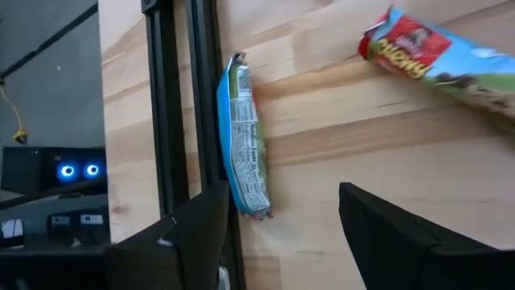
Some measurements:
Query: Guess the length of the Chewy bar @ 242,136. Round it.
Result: 12 cm
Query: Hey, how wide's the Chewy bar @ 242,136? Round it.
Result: 3 cm
